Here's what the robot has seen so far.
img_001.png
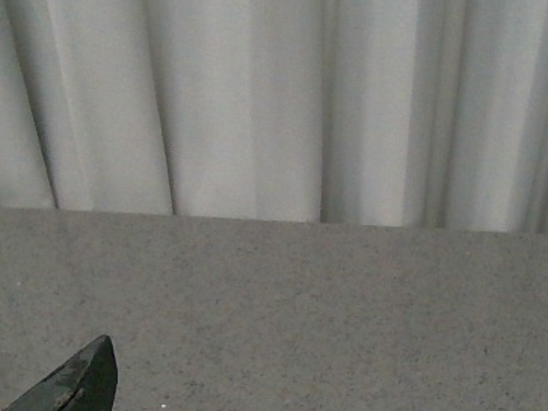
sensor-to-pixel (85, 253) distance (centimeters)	64.5
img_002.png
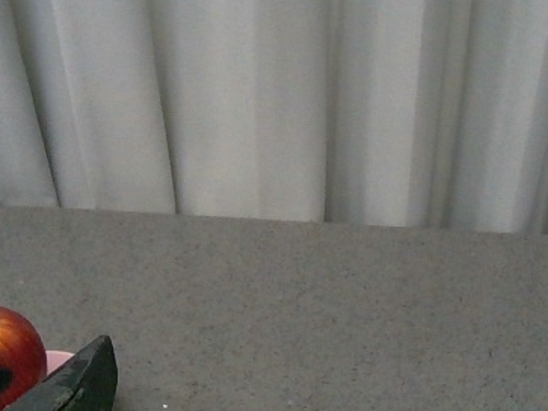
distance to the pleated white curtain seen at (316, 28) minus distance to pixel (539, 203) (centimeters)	-9.2
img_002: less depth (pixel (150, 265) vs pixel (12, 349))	pixel (12, 349)
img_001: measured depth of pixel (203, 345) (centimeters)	51.7
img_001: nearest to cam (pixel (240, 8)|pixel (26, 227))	pixel (240, 8)
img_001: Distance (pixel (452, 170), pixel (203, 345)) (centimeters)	35.6
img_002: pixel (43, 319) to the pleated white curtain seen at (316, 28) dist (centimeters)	37.4
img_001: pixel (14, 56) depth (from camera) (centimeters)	63.7
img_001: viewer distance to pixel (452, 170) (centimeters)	68.9
